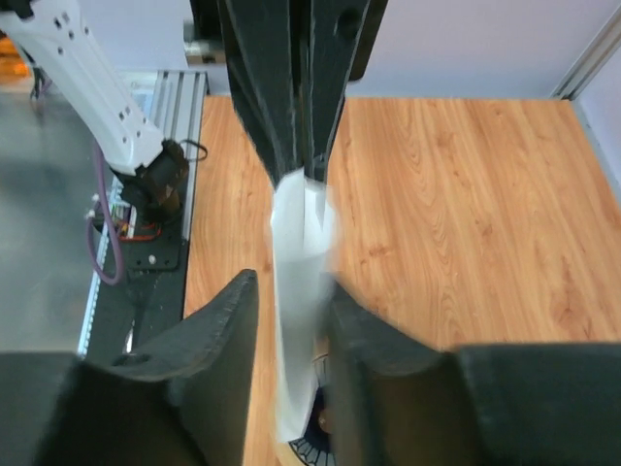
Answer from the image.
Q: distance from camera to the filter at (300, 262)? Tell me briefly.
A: The distance between the lens and the filter at (300, 262) is 13.7cm.
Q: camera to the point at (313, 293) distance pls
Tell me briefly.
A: Seen from the camera, the point at (313, 293) lies at a depth of 13.7cm.
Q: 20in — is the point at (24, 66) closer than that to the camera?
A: No
